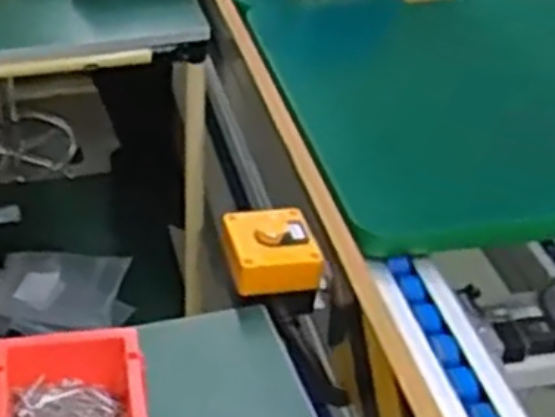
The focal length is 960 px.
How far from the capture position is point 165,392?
842 mm

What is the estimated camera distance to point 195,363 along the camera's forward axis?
0.848 metres

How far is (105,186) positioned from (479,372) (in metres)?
1.506

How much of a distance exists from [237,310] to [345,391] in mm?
135

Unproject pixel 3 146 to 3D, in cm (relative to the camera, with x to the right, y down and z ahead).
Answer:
(-73.3, -16.7, 251.3)

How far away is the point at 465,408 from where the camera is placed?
0.774 m

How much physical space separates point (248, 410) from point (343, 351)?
146mm

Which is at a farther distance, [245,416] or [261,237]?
[261,237]

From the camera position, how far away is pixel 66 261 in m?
1.803

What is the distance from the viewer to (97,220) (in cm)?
217.6

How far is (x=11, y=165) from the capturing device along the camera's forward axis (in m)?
2.503

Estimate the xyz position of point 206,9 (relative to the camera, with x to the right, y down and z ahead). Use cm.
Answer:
(-10.7, -29.5, 144.2)

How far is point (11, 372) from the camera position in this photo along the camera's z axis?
0.706m

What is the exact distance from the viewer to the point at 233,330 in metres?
0.859

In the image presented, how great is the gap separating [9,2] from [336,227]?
84.9cm

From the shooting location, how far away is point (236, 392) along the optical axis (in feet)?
2.675

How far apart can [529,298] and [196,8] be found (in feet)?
2.192

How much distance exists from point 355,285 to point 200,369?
0.158m

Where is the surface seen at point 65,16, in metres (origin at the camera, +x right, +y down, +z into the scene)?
(-0.336, -0.304, 1.505)
